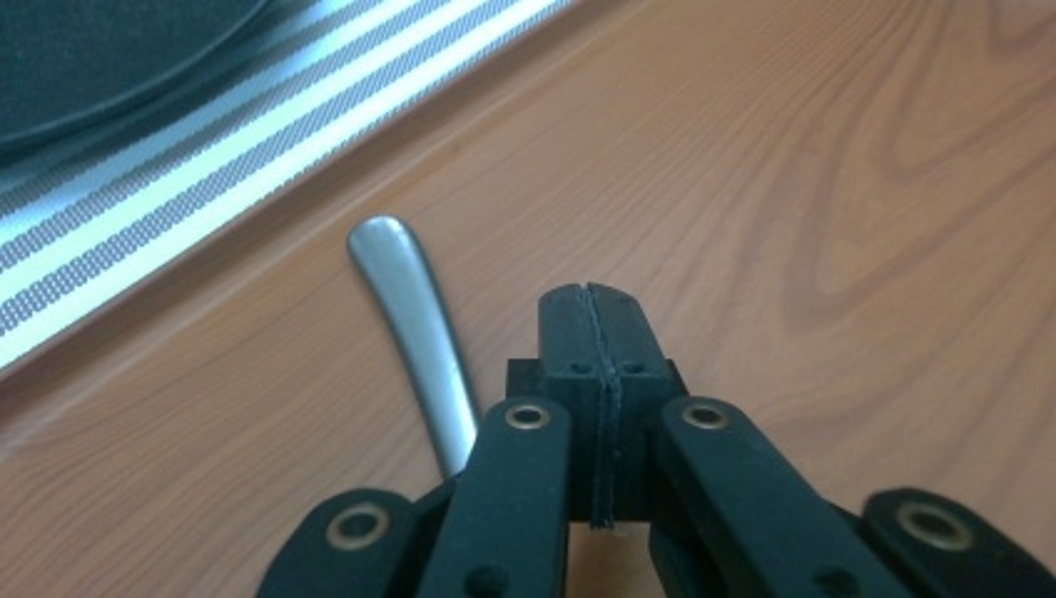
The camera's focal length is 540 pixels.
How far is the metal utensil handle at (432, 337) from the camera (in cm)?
13.0
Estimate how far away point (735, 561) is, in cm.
5.1
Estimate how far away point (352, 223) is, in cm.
15.6
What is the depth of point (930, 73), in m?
0.182
